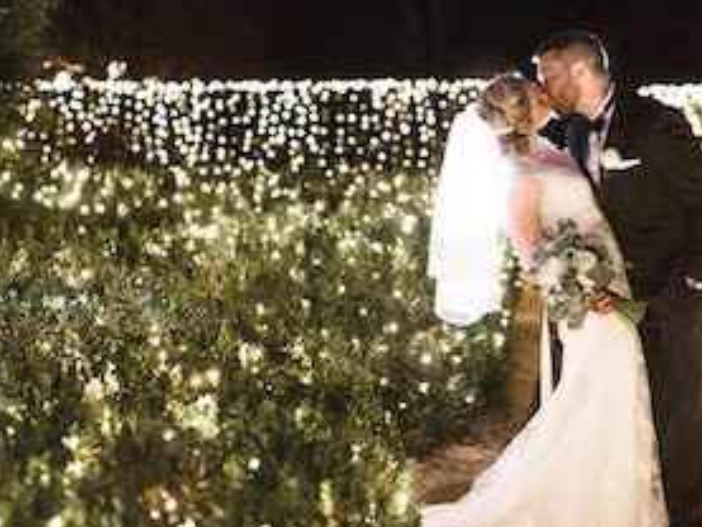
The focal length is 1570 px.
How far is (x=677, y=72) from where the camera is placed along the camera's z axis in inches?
1570

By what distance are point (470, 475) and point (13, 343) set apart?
2.87 meters

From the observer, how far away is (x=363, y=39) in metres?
42.6

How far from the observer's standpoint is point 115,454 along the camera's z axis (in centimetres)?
407

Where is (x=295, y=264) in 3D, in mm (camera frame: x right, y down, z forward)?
(-333, 6, 9530)

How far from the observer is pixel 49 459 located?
13.2 feet

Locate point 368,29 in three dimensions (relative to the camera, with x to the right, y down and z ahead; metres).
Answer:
(0.48, -6.37, 42.65)

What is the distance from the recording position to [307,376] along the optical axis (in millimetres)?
5427

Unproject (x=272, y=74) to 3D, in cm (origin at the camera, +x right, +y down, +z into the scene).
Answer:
(-209, -504, 4206)

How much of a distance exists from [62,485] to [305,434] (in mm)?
869

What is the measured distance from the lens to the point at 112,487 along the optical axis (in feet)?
12.4

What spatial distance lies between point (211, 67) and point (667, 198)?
3474 centimetres

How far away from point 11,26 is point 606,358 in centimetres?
731

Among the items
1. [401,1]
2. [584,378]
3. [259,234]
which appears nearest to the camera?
[584,378]

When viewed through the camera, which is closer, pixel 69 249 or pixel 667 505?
pixel 667 505

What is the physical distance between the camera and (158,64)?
3737 centimetres

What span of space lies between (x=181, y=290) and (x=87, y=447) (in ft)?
14.0

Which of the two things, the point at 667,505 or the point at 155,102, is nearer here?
the point at 667,505

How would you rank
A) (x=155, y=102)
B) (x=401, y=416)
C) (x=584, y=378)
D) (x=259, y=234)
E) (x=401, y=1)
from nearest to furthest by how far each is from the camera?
(x=584, y=378) < (x=401, y=416) < (x=259, y=234) < (x=155, y=102) < (x=401, y=1)

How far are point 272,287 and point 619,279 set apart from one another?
11.3 ft

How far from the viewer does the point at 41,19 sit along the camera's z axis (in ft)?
41.1

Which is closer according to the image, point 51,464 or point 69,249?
point 51,464

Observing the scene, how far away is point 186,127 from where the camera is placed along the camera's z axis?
76.5ft
